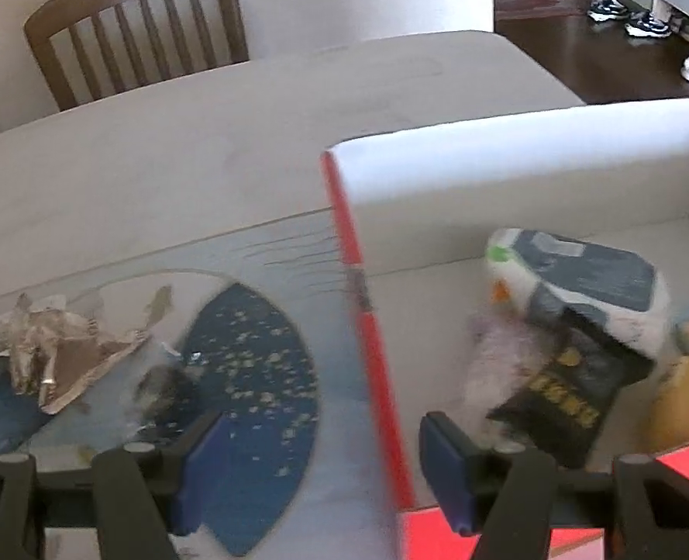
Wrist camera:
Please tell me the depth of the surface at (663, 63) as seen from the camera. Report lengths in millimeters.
2033
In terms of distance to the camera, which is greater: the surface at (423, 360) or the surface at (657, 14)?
surface at (657, 14)
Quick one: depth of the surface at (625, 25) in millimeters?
2262
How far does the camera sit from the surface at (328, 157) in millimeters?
312
